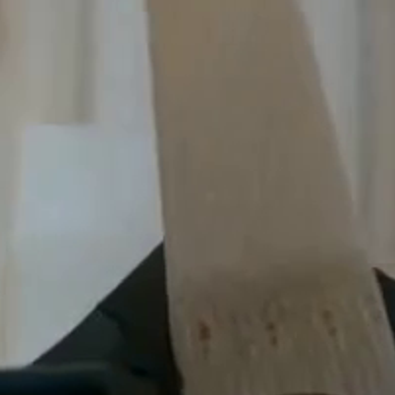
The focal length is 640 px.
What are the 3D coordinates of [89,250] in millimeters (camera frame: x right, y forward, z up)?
(-29, 173, -14)

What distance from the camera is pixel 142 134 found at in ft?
0.570

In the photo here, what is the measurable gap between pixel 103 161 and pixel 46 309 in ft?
0.139

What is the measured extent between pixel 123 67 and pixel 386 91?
0.240 feet

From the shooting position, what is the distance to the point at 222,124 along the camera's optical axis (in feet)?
0.274

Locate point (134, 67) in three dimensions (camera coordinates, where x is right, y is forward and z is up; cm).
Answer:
(-1.7, 17.4, 3.6)

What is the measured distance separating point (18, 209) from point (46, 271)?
19 millimetres

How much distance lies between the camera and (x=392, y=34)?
0.574 feet

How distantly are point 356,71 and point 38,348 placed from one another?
0.115 metres

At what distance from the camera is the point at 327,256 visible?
0.074m

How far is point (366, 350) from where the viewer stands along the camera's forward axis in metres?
0.068

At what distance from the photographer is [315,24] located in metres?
0.175

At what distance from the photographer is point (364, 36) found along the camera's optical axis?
175 mm

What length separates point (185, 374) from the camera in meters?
0.064

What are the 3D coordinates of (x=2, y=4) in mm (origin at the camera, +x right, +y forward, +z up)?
(-54, 174, 54)

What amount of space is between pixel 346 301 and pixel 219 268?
15 mm

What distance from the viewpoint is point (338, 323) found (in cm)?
6.9
